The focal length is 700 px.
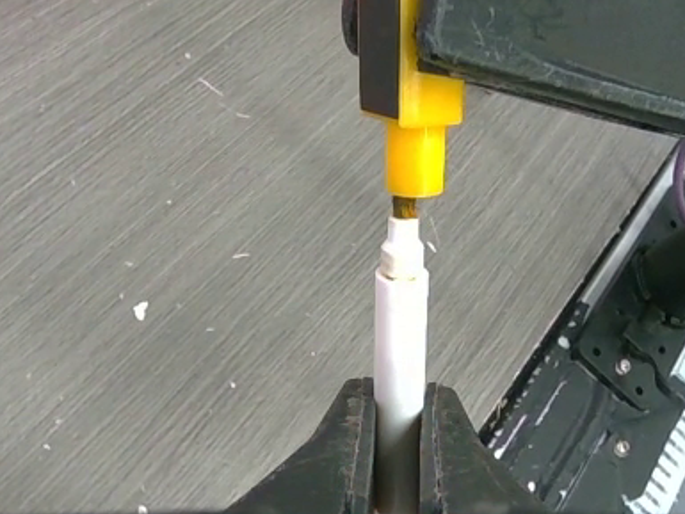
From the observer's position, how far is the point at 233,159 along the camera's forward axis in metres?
0.438

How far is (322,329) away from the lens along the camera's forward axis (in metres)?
0.410

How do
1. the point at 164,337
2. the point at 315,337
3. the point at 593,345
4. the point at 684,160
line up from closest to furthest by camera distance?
the point at 164,337 → the point at 315,337 → the point at 593,345 → the point at 684,160

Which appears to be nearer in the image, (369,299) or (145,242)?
(145,242)

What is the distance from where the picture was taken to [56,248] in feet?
1.256

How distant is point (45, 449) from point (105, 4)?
0.889ft

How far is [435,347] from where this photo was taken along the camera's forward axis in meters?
0.427

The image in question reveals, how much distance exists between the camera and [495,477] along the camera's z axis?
9.1cm

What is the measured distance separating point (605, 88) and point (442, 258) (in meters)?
0.355

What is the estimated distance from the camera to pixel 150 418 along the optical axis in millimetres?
362

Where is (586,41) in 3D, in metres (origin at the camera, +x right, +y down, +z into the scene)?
(0.035, -0.031, 0.101)

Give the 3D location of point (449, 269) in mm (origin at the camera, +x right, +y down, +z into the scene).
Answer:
(70, 8, 453)

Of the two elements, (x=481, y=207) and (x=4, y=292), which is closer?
(x=4, y=292)

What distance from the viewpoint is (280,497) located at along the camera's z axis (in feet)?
0.276

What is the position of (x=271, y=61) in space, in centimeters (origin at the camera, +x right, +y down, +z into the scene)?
(-4.6, -12.7, 47.5)

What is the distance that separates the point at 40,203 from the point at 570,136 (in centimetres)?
37.4

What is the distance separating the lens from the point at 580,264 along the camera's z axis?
1.605 feet

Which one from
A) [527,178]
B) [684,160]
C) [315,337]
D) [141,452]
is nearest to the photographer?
[141,452]

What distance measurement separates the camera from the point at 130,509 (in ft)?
1.120

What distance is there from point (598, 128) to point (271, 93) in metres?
0.263

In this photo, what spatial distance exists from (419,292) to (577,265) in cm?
40.4

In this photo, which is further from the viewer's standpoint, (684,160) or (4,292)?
(684,160)

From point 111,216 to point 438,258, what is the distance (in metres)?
0.199
